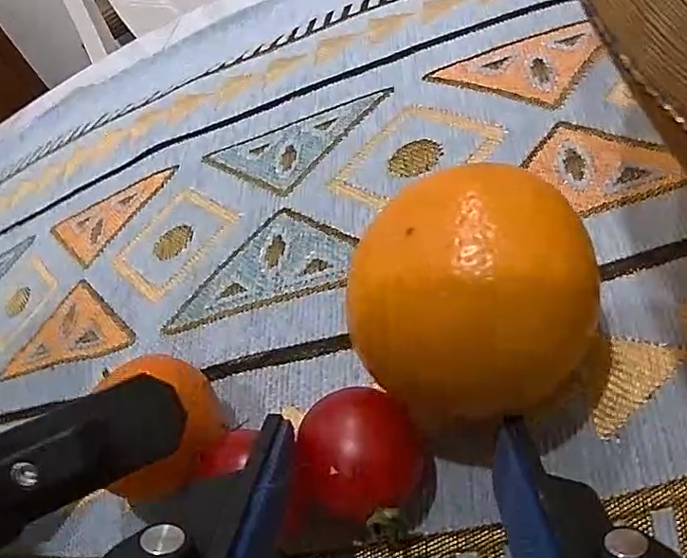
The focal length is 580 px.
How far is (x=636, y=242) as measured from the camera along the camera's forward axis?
0.142 metres

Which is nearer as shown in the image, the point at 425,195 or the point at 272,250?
the point at 425,195

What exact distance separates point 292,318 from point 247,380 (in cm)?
2.3

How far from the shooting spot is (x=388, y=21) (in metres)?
0.259

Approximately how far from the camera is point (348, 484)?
4.53 inches

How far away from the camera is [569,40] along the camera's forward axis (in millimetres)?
196

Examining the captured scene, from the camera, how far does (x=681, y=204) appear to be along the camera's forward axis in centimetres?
14.1

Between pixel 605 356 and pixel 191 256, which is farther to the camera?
pixel 191 256

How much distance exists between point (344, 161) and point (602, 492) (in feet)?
0.476

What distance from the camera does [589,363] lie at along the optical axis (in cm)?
12.9

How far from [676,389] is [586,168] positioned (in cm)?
7.7

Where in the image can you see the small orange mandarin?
(201, 413)

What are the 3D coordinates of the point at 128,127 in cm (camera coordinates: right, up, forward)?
(-12.1, 8.4, 30.4)

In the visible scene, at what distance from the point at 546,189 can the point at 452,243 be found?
2.4 cm

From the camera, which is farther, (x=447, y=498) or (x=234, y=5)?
(x=234, y=5)

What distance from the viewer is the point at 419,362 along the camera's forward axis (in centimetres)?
11.1

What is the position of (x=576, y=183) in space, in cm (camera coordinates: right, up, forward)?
(6.9, 2.9, 16.2)

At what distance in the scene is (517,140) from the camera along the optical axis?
0.599 feet
